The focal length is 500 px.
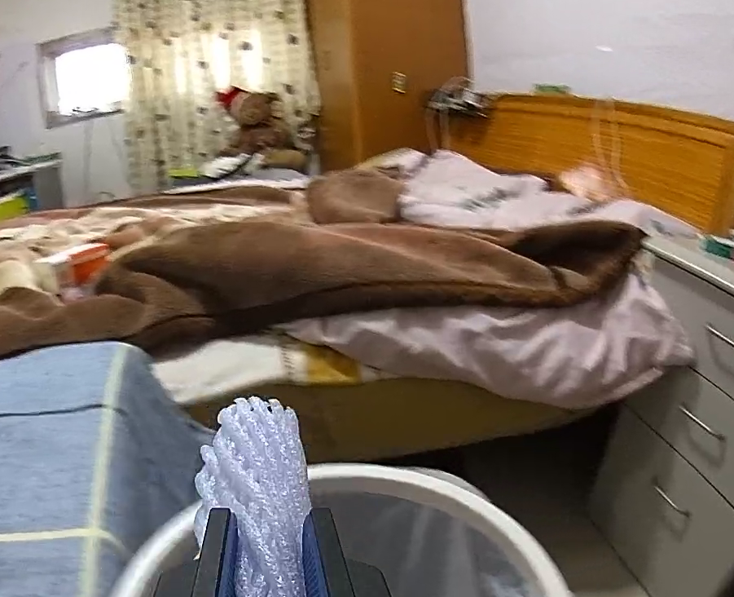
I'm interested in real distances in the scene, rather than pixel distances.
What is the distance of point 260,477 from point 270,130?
2629 millimetres

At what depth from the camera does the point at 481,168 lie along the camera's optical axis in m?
1.669

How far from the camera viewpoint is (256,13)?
240.1 centimetres

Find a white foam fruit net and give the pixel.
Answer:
[267,554]

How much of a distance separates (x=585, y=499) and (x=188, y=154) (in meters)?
2.443

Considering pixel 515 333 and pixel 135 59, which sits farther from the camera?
pixel 135 59

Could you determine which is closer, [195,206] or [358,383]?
[358,383]

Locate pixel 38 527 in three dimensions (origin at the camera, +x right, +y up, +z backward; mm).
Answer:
(-205, -139, -243)

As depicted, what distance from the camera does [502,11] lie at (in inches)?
68.33

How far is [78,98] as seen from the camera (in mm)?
2318

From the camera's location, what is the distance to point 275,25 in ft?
7.934

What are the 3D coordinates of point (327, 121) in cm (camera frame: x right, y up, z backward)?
(-16.5, 90.2, -243.8)

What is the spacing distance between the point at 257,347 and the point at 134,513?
42.7cm

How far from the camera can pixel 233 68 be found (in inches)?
97.57

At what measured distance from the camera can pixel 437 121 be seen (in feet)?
6.544

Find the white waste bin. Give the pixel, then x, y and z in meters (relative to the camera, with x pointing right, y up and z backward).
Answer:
[534, 560], at (0.098, -0.135, -0.238)

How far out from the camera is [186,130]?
249.3cm

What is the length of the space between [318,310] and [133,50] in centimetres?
233.6

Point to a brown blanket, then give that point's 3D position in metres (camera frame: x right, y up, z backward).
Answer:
(353, 267), at (-0.018, 0.043, -0.718)

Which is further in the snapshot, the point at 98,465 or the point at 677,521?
the point at 677,521
